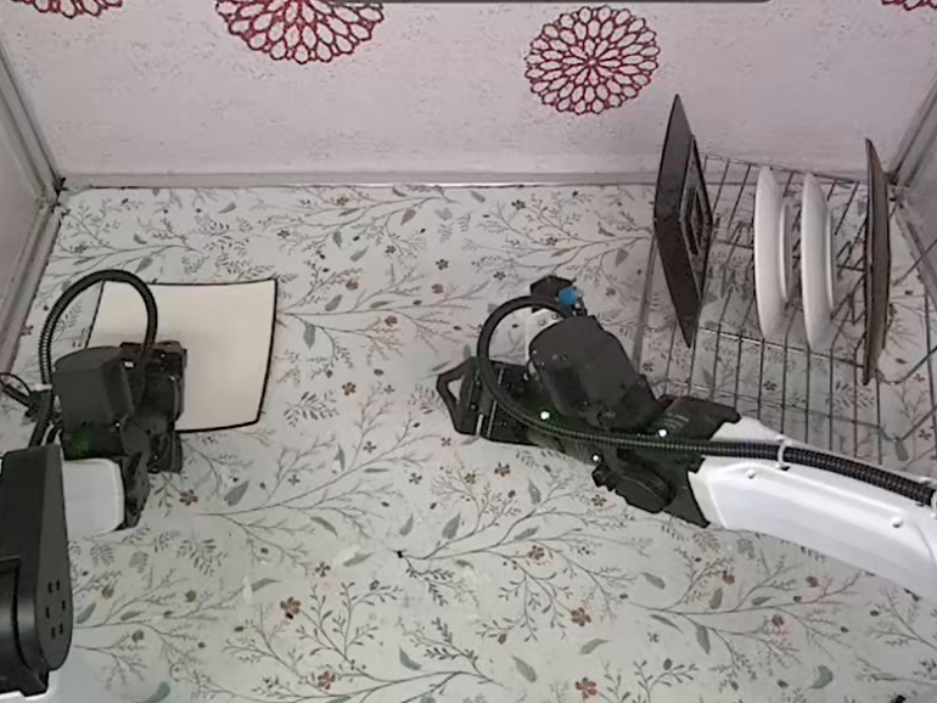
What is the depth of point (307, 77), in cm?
115.2
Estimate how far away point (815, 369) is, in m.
1.05
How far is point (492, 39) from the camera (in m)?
1.12
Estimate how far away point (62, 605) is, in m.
0.51
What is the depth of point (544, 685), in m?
0.83
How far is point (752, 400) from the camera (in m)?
0.99
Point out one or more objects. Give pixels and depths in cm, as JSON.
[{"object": "black square floral plate", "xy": [683, 212], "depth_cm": 93.3}, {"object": "wire dish rack", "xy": [837, 311], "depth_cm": 101.3}, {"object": "round plate red rim", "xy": [818, 224], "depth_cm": 98.2}, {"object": "white round plate", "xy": [772, 220], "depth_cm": 98.2}, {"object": "black square plate yellow rim", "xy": [879, 213], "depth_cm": 93.1}]
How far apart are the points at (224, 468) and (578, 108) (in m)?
0.64
